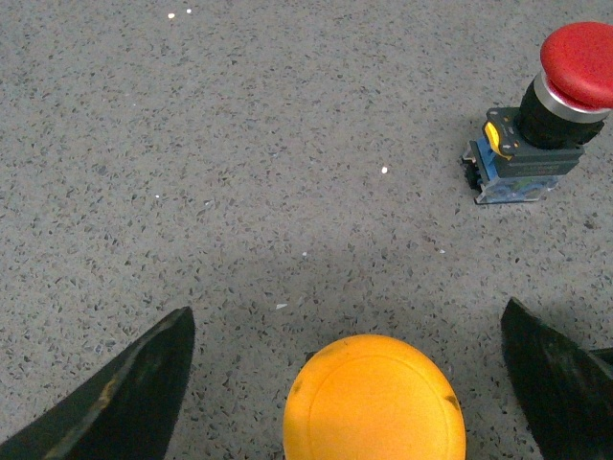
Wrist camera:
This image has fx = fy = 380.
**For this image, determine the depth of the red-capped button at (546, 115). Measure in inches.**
5.6

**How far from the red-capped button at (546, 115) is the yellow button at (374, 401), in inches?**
5.0

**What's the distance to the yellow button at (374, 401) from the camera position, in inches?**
3.1

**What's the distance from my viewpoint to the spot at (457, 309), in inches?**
6.5

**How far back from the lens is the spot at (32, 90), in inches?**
8.5

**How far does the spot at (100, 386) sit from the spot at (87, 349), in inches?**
3.9

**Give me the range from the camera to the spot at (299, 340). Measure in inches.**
6.2

